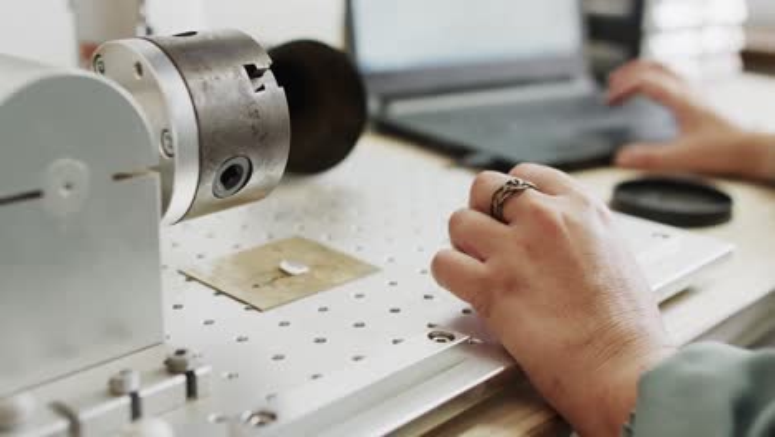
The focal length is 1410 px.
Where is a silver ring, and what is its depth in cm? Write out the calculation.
Pixel: (507, 196)
Edges: (490, 214), (524, 179)
Size in pixels = sqrt((524 - 490)**2 + (214 - 179)**2) = 49 px
Actual size ~ 2.0 cm
Distance = focal length * actual size / size in pixels = 1410 * 2.0 / 49 = 57.6 cm
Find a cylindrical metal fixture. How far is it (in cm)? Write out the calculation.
Pixel: (206, 116)
Edges: (158, 38), (259, 199)
Size in pixels = sqrt((259 - 158)**2 + (199 - 38)**2) = 190 px
Actual size ~ 7.0 cm
Distance = focal length * actual size / size in pixels = 1410 * 7.0 / 190 = 51.9 cm
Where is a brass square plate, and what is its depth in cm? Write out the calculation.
Pixel: (275, 280)
Edges: (181, 272), (375, 267)
Size in pixels = sqrt((375 - 181)**2 + (272 - 267)**2) = 194 px
Actual size ~ 8.1 cm
Distance = focal length * actual size / size in pixels = 1410 * 8.1 / 194 = 58.9 cm
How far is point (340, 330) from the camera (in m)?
0.548
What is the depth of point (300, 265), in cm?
60.0
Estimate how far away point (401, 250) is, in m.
0.626
